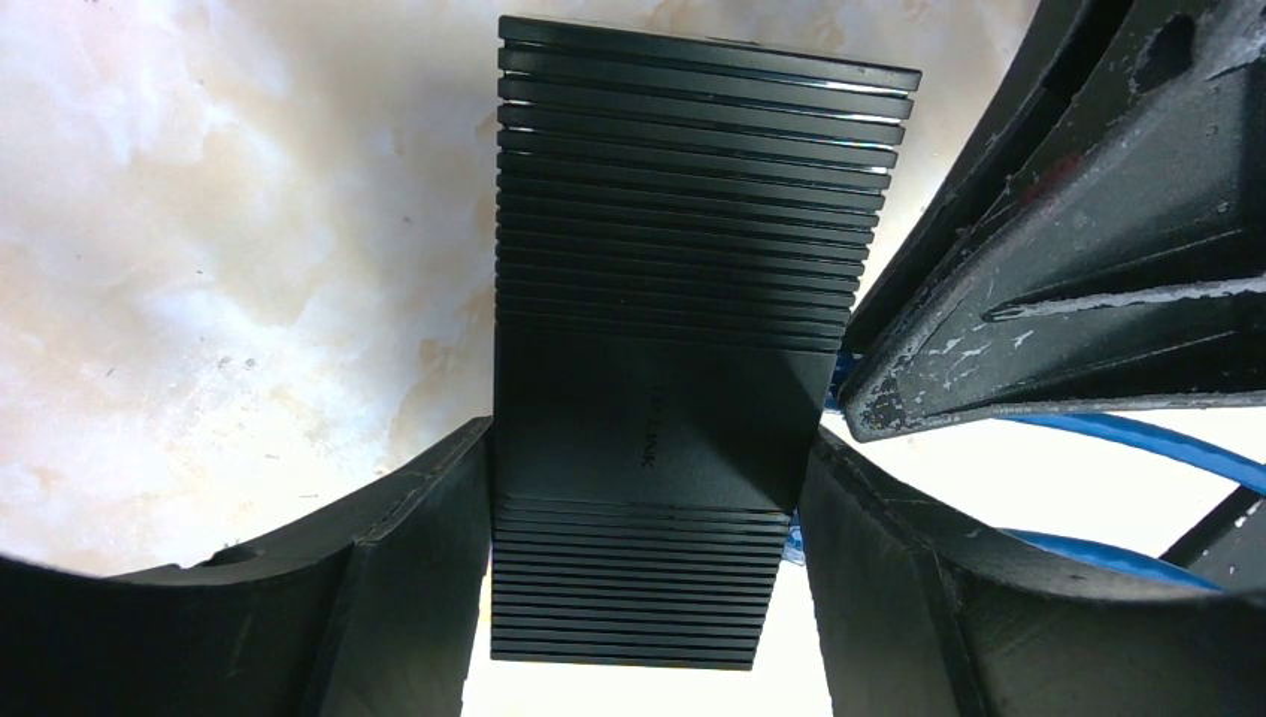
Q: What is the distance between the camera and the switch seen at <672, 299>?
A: The camera sees the switch seen at <672, 299> at a depth of 0.119 meters.
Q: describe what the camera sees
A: A wrist or gripper camera looks down at two dark gripper fingers on either side of a black ribbed plastic device, with another scuffed black part and blue cables to the right.
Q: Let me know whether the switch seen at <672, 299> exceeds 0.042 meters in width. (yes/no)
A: yes
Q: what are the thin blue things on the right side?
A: They look like blue cables.
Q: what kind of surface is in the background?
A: A glossy, marbled cream and white surface with tan patches.
